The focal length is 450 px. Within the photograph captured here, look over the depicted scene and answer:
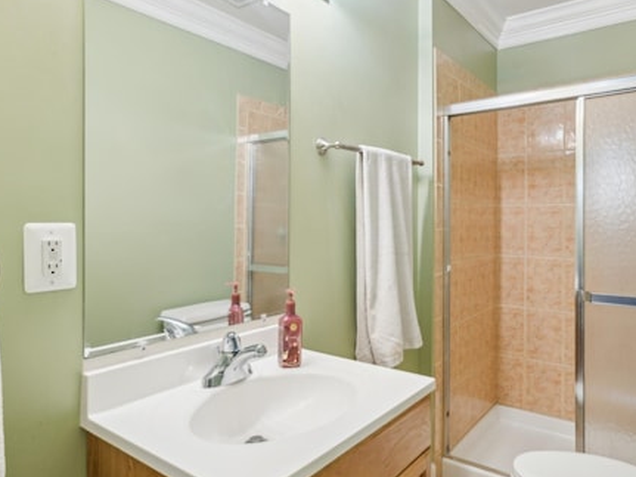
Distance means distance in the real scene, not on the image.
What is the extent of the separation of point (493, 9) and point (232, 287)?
225 centimetres

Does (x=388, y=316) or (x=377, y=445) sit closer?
(x=377, y=445)

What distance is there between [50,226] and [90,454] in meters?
0.48

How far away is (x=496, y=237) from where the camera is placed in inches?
112

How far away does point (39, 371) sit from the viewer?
0.89 meters

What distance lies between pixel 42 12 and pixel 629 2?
107 inches

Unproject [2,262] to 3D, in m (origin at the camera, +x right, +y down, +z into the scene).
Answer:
(-0.57, 0.04, 0.83)

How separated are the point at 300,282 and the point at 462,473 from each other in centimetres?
136

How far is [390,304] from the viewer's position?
5.46 feet

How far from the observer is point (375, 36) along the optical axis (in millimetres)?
1764

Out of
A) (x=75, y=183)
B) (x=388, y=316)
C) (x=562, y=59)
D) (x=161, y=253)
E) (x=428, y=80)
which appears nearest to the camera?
(x=75, y=183)

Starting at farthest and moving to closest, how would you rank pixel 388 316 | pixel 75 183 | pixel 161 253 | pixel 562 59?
pixel 562 59, pixel 388 316, pixel 161 253, pixel 75 183

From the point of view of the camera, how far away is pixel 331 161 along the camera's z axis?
1.56m

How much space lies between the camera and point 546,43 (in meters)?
2.59

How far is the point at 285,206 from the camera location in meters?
1.40

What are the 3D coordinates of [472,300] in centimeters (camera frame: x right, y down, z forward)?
(88, 35, 250)

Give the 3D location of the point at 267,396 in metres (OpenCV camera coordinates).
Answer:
(-0.13, 0.41, 1.19)

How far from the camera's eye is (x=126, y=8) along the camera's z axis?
102 cm

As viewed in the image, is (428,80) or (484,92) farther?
(484,92)

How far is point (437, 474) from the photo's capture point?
2135 millimetres

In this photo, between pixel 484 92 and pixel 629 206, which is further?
pixel 484 92

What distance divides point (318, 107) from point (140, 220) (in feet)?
2.36

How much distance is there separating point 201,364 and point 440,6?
193 centimetres
